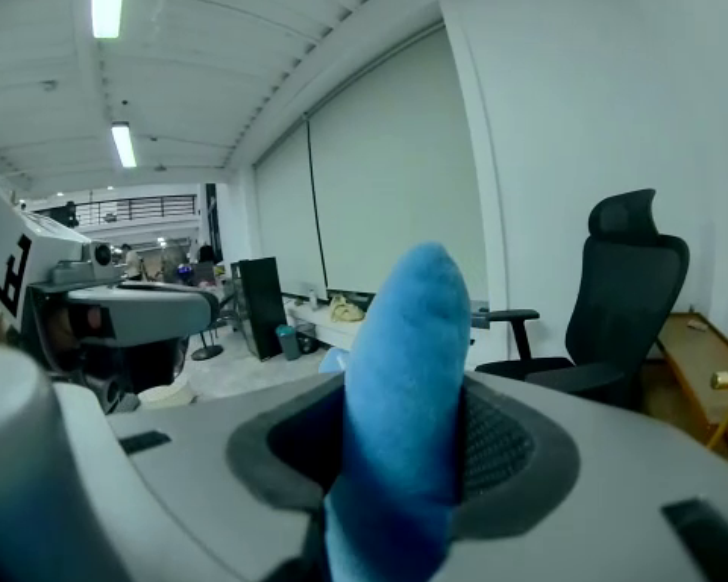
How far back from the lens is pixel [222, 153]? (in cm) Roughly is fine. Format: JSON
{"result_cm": 317}
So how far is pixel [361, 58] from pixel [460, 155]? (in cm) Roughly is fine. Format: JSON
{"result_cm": 123}
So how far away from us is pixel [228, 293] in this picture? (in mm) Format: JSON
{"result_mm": 2995}
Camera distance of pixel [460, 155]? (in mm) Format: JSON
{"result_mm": 1095}
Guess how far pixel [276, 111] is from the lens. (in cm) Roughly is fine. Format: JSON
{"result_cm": 201}
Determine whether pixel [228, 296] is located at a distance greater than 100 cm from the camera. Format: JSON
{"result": true}
